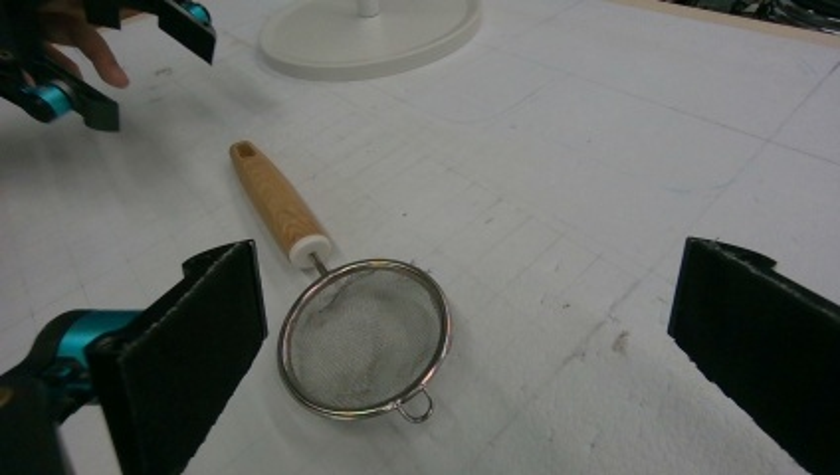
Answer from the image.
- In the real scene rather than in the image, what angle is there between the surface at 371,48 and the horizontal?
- 0 degrees
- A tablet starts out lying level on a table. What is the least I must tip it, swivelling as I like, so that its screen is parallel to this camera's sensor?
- 43 degrees
